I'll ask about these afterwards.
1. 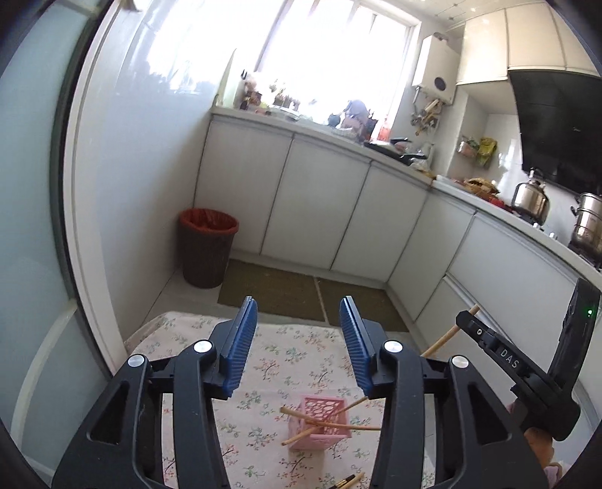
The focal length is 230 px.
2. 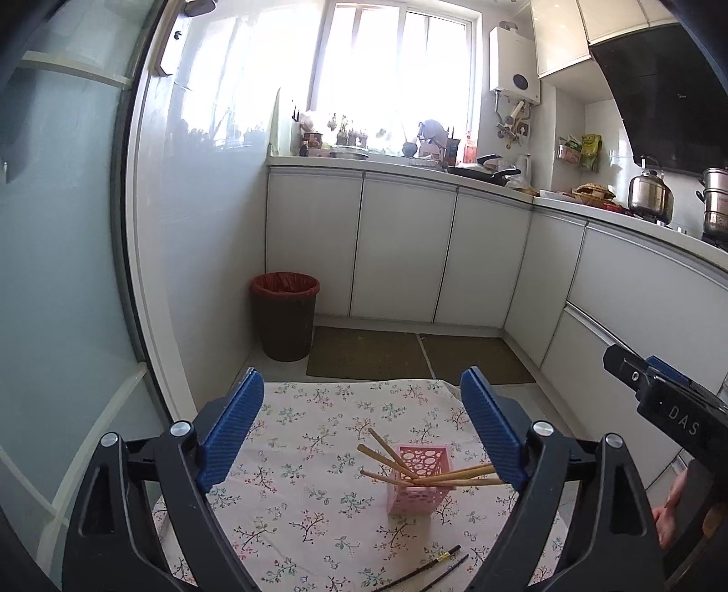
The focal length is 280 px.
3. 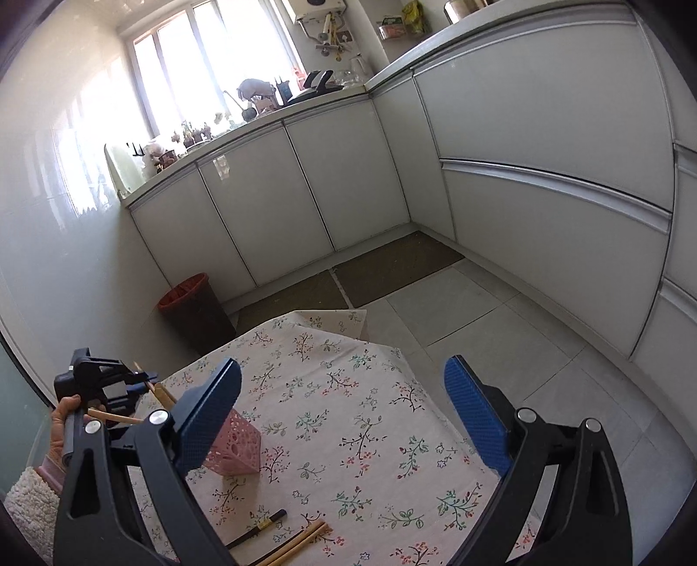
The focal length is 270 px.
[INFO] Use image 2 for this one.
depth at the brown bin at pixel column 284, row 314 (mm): 995
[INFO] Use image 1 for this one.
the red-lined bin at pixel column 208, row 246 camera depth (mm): 892
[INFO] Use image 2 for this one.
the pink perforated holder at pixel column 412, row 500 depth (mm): 299
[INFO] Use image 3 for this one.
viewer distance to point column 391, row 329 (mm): 828
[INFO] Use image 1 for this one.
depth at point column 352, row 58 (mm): 1341
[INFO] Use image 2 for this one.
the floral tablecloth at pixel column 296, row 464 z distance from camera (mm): 398
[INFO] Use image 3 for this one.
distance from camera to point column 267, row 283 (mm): 1255
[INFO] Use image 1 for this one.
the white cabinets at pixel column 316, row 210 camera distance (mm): 1165
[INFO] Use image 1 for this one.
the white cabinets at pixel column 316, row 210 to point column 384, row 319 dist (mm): 702
